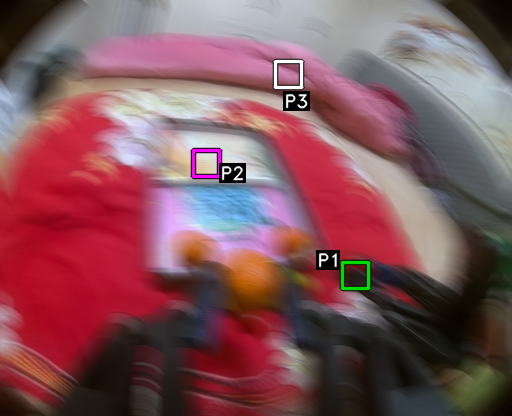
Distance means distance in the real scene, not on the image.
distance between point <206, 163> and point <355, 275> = 27.5cm
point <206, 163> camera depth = 31.7cm
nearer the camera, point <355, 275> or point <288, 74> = point <355, 275>
